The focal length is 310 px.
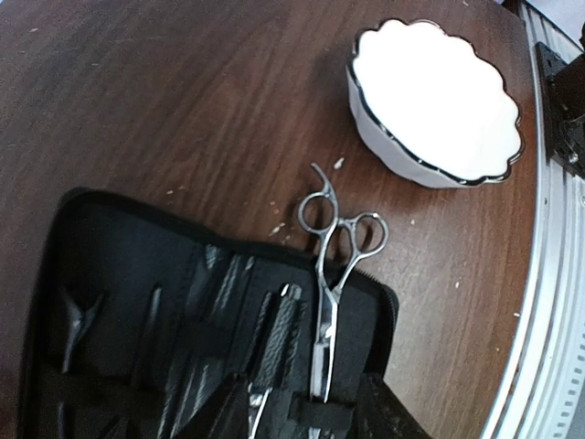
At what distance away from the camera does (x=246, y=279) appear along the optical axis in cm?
17.3

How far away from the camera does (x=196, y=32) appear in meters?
0.21

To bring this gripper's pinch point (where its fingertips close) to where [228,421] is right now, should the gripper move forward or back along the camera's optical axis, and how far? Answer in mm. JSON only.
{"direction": "back", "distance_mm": 25}

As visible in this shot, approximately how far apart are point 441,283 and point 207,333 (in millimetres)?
155

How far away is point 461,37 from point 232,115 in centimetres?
19.3

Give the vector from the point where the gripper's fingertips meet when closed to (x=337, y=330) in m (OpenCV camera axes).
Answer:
(0.021, 0.006, 0.078)

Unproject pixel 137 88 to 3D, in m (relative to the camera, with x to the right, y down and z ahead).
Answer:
(-0.124, -0.107, 0.196)

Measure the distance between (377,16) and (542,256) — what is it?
10.73 inches

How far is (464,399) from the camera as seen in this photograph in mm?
180

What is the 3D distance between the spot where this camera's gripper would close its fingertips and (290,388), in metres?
0.08

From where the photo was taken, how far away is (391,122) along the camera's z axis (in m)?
0.17

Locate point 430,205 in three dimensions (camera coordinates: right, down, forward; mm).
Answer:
(93, -17, 206)

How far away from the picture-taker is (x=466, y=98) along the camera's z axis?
19.1 cm

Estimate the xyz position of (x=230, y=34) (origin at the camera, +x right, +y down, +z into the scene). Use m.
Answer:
(-0.058, -0.161, 0.217)

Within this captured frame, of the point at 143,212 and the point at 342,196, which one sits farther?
the point at 342,196

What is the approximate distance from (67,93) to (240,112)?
15.6 centimetres

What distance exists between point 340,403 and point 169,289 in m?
0.12

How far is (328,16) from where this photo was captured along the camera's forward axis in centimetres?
23.6

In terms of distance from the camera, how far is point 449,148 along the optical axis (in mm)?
177

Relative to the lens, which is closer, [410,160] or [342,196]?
[410,160]

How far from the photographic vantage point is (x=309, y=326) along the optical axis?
0.17 meters

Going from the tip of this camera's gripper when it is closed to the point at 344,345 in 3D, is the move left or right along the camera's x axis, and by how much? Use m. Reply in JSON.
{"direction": "right", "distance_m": 0.025}

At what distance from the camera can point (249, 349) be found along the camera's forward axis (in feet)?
0.53

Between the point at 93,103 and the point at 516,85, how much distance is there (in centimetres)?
41.0

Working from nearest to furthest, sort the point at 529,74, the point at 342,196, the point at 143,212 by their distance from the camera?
1. the point at 143,212
2. the point at 342,196
3. the point at 529,74

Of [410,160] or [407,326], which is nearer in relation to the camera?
[410,160]

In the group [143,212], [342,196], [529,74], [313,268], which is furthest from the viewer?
[529,74]
